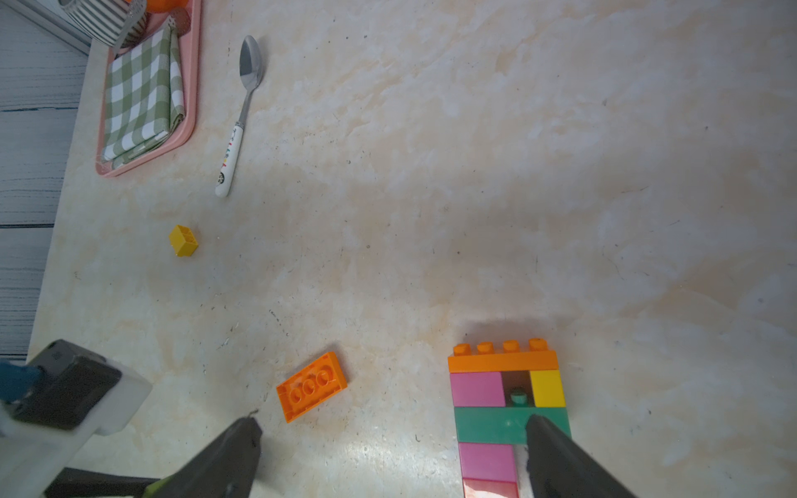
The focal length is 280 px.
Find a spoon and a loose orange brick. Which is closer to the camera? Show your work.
Spoon: at (241, 117), depth ≈ 33.4 cm
Loose orange brick: at (311, 386), depth ≈ 24.6 cm
Compare the depths: 24.6 < 33.4
Closer to the camera: loose orange brick
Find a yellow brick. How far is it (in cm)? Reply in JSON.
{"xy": [184, 240], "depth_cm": 32.7}
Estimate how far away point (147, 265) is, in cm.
37.4
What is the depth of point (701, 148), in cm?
17.4
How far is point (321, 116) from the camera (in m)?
0.294
